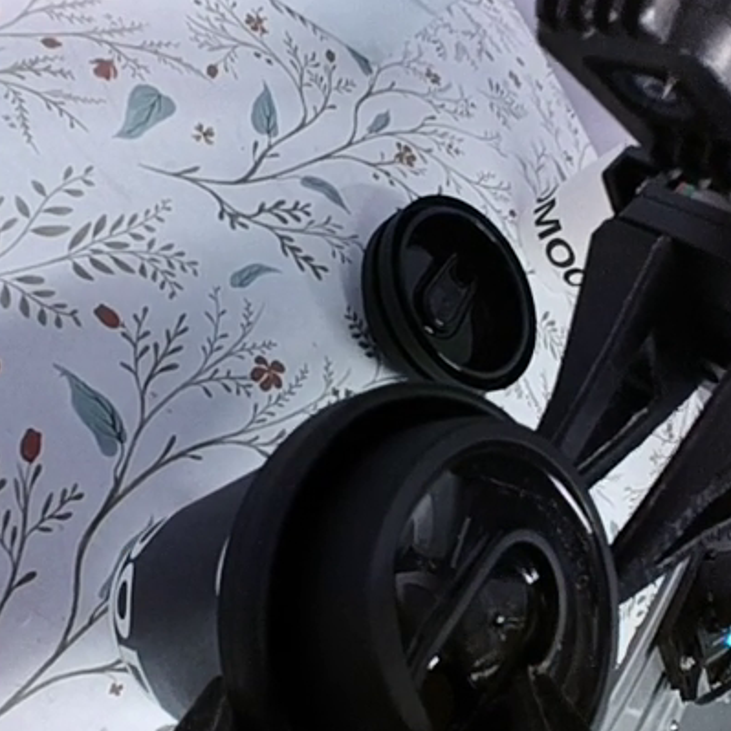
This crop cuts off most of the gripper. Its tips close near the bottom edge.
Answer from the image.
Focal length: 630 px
Q1. State the up/down offset of the black lid located at column 446, row 288 from the gripper's pointing line in the gripper's own frame.
A1. 0.9 centimeters up

Q2. Does the black lid located at column 446, row 288 sit on the left-hand side of the gripper in this picture?
[1] No
[2] Yes
A2. 1

Q3. How far in front of the tool tip does the black lid located at column 446, row 288 sit along the tool axis, ignoring sideways offset?
[1] 42.5 centimeters
[2] 21.0 centimeters
A3. 2

